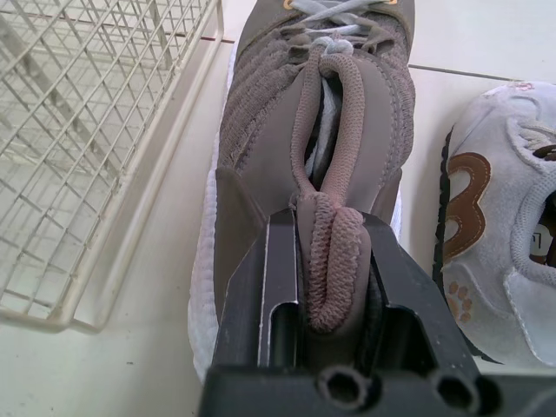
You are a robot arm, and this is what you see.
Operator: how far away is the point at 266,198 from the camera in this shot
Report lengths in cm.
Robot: 9.5 cm, roughly.
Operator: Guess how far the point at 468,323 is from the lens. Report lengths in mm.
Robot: Maybe 141 mm.
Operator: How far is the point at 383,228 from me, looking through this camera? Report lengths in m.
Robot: The camera is 0.076 m from the point at 383,228.
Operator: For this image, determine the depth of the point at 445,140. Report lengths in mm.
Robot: Looks like 214 mm.
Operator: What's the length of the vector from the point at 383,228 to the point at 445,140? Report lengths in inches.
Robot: Best guess: 6.6 in.
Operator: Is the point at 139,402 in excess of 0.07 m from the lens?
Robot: yes
